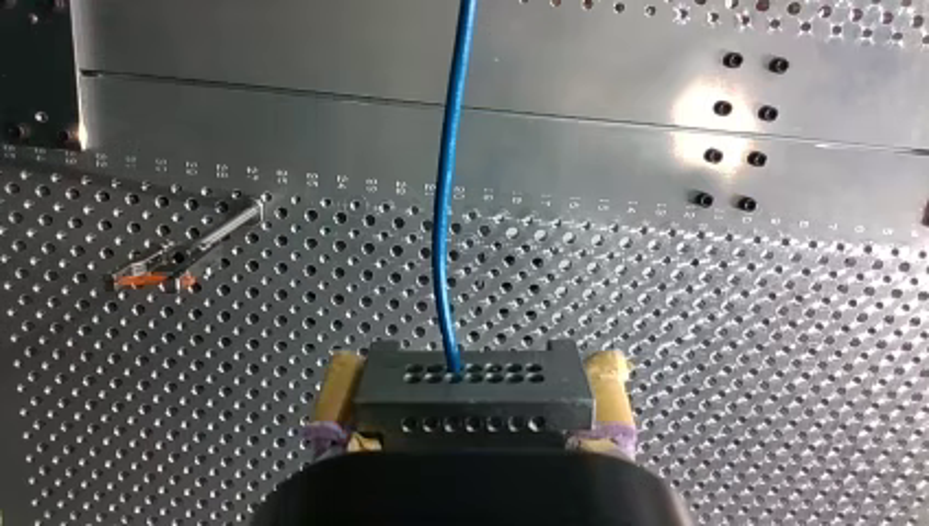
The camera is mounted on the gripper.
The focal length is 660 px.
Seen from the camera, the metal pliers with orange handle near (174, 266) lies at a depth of 320 mm.
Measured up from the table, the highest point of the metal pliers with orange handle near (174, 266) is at 161 mm.
